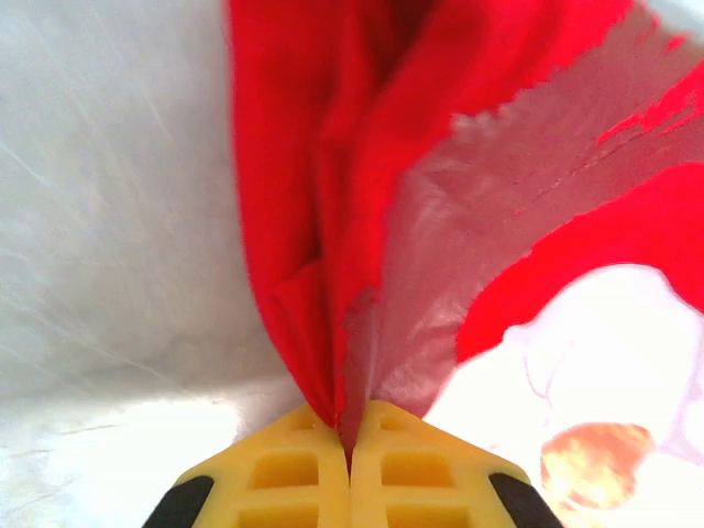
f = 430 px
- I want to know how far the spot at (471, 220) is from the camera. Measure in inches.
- 4.3in
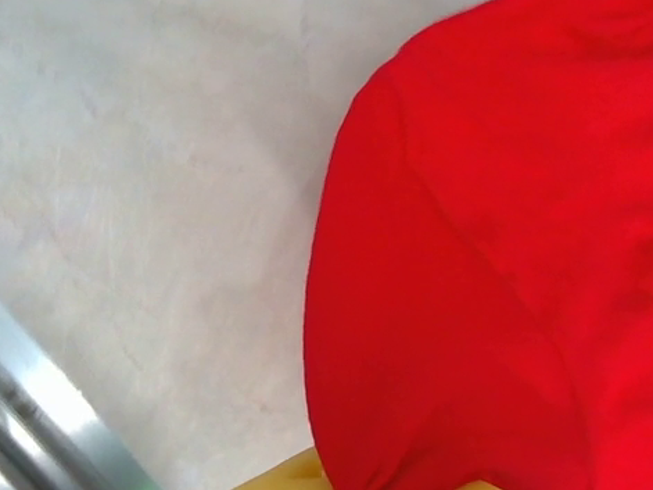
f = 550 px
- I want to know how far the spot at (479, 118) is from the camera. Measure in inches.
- 9.5in
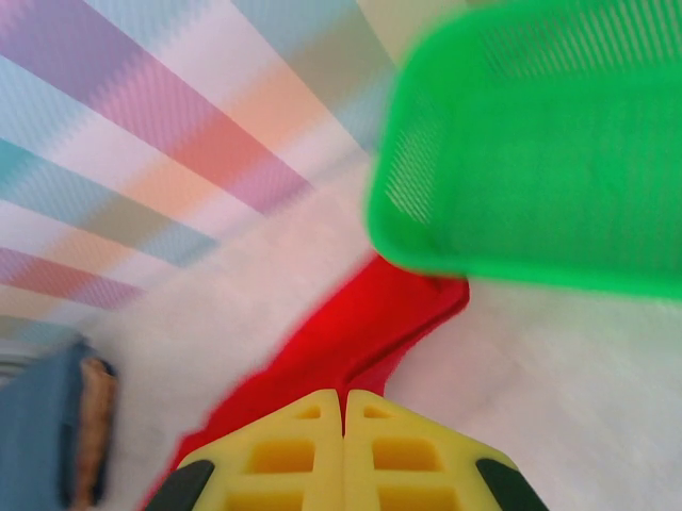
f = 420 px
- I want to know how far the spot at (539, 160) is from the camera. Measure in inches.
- 16.4in
